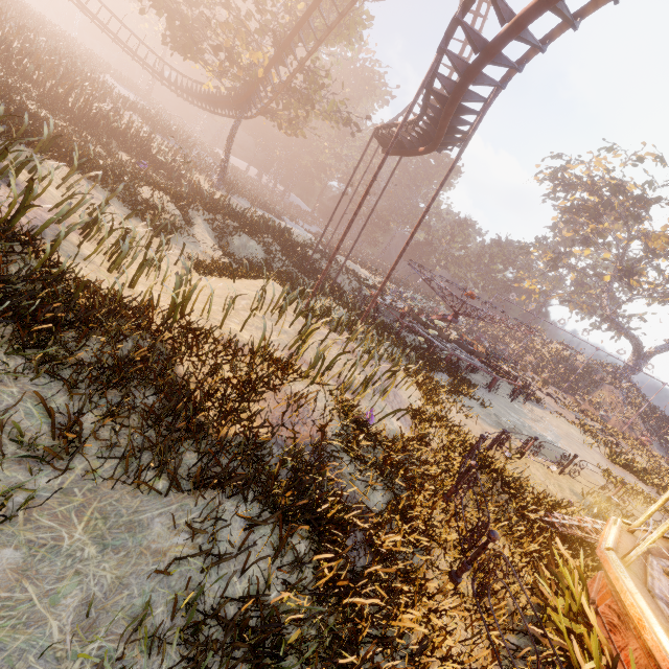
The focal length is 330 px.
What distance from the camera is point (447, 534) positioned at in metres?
6.15

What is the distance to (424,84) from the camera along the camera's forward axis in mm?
10453

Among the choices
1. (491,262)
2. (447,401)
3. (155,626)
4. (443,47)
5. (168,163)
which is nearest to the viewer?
(155,626)

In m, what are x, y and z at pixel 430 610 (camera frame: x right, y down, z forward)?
(1.38, 4.00, 4.84)

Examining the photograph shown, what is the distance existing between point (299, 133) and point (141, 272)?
33173 mm

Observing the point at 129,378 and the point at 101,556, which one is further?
the point at 129,378

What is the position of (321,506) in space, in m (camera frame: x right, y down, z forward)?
(-0.18, 2.40, 4.66)

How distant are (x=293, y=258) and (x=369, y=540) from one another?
19.0 meters

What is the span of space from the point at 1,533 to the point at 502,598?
23.3ft

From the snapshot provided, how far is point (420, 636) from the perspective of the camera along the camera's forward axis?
458 centimetres

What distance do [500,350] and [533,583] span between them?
3901cm

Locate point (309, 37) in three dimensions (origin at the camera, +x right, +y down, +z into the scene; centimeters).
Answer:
(-172, -2087, 2347)

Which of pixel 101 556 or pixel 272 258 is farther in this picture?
pixel 272 258

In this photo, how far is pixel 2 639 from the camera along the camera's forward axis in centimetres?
211

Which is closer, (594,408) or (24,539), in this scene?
(24,539)

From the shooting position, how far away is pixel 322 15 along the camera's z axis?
19.2 metres

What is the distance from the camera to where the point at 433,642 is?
446 cm

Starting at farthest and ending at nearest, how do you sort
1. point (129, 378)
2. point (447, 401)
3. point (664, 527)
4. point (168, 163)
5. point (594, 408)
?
1. point (594, 408)
2. point (168, 163)
3. point (447, 401)
4. point (664, 527)
5. point (129, 378)

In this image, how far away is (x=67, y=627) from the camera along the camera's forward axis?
2.32 meters

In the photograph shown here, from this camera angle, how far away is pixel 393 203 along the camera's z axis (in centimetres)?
7538

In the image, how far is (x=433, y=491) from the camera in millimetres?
7496

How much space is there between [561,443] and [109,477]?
19220 mm

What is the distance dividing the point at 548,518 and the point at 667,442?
4538 cm
